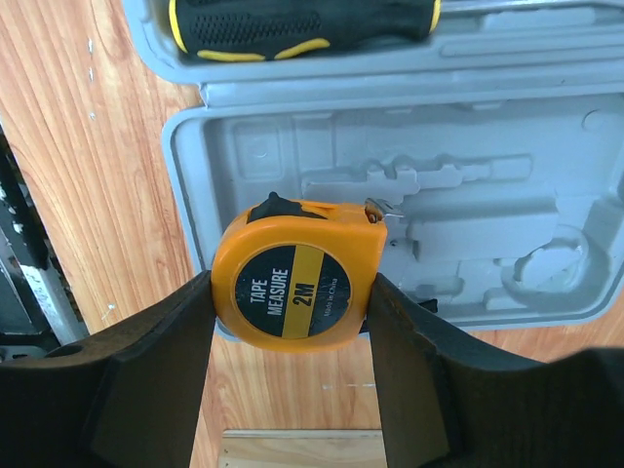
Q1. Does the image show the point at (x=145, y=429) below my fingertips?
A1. yes

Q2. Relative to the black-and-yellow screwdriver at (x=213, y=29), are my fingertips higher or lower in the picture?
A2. lower

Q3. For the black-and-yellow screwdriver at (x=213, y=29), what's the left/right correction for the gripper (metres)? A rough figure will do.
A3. left 0.02 m

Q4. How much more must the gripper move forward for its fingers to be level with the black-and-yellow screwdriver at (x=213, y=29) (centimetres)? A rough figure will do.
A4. 4 cm

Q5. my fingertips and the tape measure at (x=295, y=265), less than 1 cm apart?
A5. no

